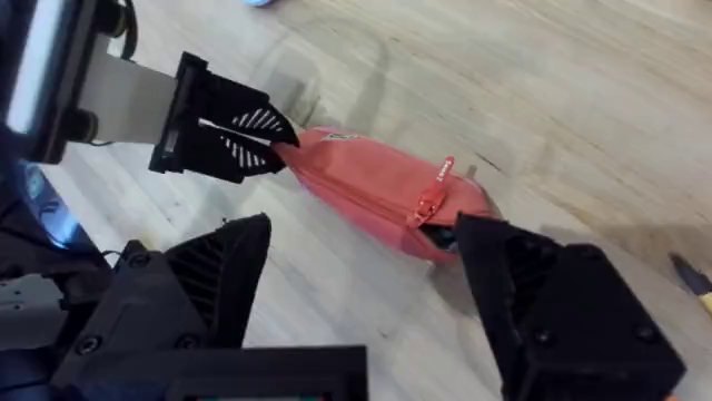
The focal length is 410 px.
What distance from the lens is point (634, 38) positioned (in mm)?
358

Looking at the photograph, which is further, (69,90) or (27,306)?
(27,306)

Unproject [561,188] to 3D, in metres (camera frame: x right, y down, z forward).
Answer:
(0.183, -0.005, 0.372)

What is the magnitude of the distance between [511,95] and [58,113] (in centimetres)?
36.3

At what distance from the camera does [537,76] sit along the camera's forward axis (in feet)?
1.278

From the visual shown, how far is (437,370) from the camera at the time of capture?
1.333ft

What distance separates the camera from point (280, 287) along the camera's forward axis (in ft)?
1.627

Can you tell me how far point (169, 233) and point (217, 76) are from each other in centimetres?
32.3

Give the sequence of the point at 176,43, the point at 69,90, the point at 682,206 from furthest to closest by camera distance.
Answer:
the point at 176,43, the point at 682,206, the point at 69,90

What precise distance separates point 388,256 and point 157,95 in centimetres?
26.7

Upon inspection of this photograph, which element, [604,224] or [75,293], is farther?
[75,293]

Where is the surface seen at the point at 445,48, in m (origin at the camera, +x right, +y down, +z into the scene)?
(0.090, -0.155, 0.432)

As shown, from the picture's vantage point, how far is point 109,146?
2.184 feet

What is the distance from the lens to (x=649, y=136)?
1.137ft

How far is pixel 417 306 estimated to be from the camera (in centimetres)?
42.0

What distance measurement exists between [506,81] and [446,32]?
3.40 inches

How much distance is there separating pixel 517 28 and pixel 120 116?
14.17 inches

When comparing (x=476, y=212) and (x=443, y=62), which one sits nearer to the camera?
(x=476, y=212)

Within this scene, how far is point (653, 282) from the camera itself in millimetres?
336

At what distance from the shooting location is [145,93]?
0.295m

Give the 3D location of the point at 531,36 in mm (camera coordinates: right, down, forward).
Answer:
(166, -154, 395)

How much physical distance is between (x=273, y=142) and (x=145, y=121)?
12.3 centimetres

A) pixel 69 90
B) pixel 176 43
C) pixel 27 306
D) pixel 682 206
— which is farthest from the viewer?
pixel 176 43
